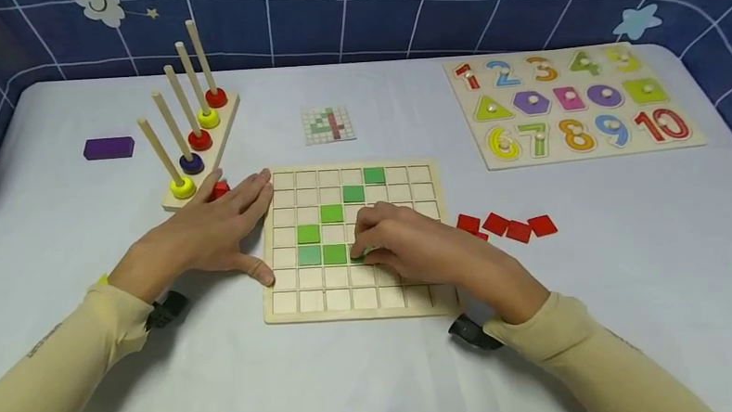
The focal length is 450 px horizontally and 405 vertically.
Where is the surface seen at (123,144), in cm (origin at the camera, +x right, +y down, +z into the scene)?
(-33.2, -9.3, 58.1)

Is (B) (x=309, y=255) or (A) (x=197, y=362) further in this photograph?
(B) (x=309, y=255)

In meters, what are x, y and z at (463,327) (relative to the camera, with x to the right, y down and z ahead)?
(0.094, 0.131, 0.450)

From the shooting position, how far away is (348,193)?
568 mm

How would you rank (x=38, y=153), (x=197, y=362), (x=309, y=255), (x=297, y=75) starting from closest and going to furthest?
(x=197, y=362)
(x=309, y=255)
(x=38, y=153)
(x=297, y=75)

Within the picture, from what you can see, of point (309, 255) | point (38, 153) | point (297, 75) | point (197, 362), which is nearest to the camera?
point (197, 362)

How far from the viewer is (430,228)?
0.430 metres

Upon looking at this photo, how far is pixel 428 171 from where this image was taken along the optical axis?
591 mm

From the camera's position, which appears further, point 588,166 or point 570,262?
point 588,166

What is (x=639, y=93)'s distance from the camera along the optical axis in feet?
2.230

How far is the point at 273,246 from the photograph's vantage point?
521 mm

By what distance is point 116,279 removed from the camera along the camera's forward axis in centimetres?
38.3

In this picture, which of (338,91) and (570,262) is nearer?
(570,262)

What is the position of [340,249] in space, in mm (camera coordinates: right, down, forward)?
(-30, 57, 526)

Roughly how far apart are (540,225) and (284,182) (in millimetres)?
319

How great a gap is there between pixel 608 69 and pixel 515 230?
348 millimetres

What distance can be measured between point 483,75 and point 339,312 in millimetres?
445

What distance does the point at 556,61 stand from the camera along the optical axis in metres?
0.711

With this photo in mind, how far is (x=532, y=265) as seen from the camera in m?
0.533

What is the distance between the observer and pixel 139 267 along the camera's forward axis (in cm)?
38.7

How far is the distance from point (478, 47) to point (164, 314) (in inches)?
24.62

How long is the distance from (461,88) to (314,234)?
13.28 inches

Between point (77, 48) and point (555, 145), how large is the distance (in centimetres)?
70.0
